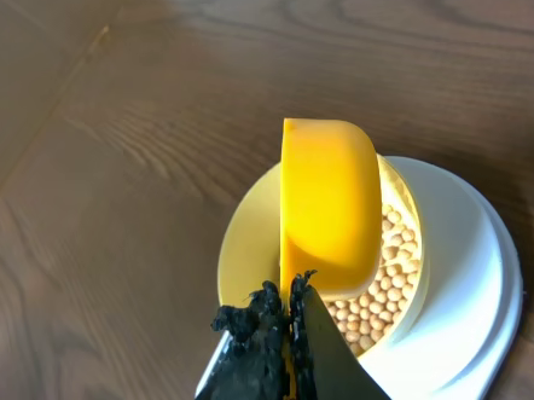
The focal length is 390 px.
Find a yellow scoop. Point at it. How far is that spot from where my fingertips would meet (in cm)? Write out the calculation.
Where the fingertips would meet: at (273, 324), depth: about 9.5 cm
Yellow scoop: at (330, 174), depth: about 11.2 cm
Forward = object depth - fingertip depth = 11.2 - 9.5 = 1.7 cm
Right of the fingertips: about 1.6 cm
Down from the fingertips: about -3.6 cm
Distance = sqrt(forward^2 + right^2 + down^2) = sqrt(1.7^2 + 1.6^2 + (-3.6)^2) = 4.3 cm
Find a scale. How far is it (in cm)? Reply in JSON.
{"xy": [437, 363], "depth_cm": 18.4}
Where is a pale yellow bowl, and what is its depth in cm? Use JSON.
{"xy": [249, 256], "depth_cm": 24.2}
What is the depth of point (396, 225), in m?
0.217
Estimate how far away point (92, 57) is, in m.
0.819
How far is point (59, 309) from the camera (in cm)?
46.1
